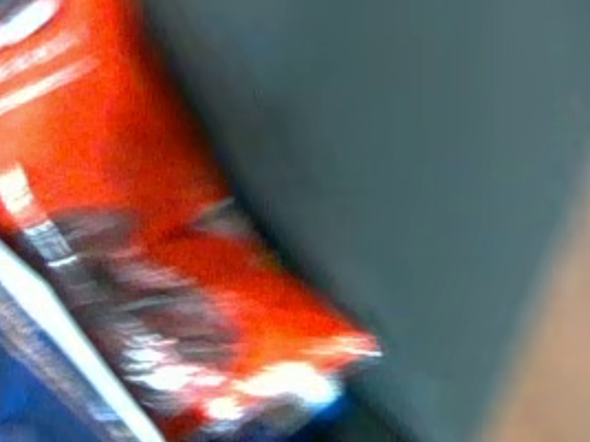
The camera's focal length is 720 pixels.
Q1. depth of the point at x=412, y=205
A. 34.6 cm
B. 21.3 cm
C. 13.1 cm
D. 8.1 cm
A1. B

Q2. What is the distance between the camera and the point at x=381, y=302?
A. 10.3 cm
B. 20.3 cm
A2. B

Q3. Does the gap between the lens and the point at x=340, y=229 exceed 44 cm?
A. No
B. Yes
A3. A

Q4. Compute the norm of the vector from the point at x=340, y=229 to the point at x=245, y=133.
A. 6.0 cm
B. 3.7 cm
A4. B

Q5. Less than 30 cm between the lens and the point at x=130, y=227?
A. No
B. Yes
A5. B

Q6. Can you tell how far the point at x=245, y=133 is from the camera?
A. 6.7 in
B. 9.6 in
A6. A

